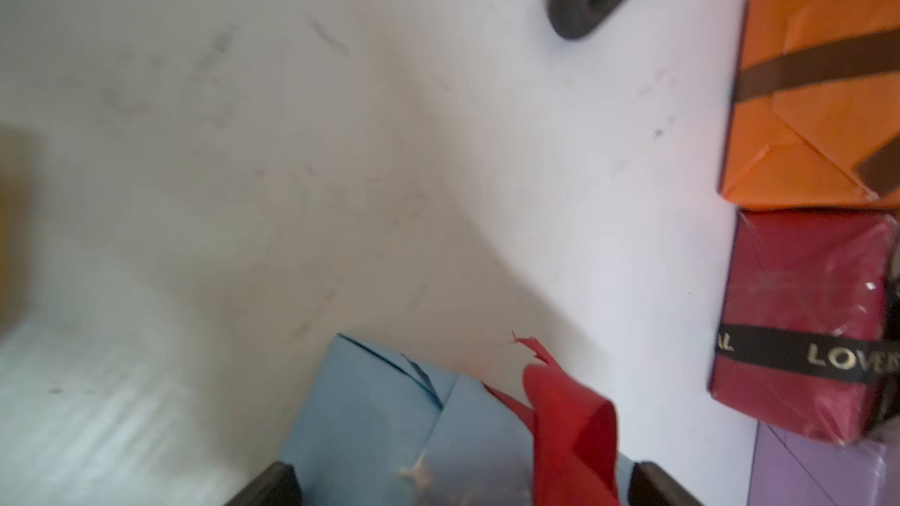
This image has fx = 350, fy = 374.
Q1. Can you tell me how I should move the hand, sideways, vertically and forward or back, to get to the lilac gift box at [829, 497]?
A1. 11.6 inches right; 7.2 inches down; 4.5 inches forward

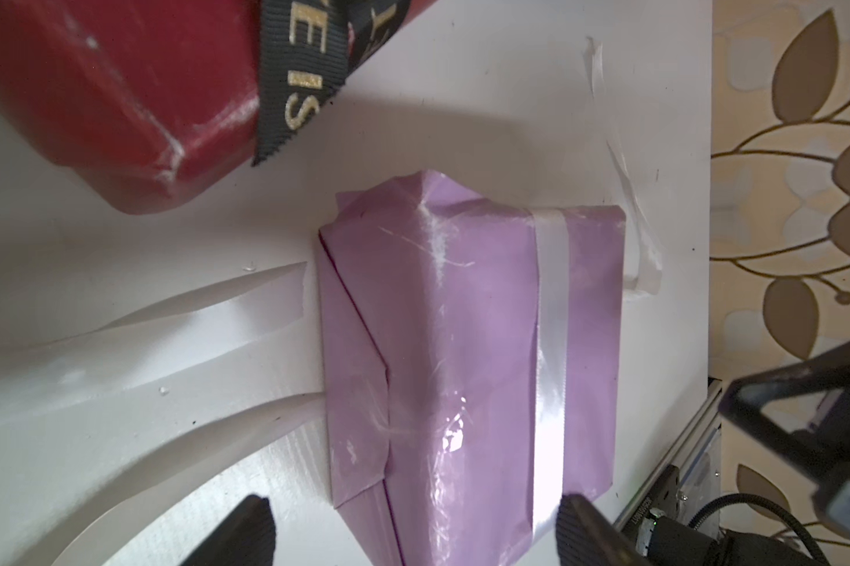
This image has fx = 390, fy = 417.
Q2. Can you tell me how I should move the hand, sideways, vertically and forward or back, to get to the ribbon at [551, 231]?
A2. 2.1 inches right; 1.6 inches up; 3.4 inches forward

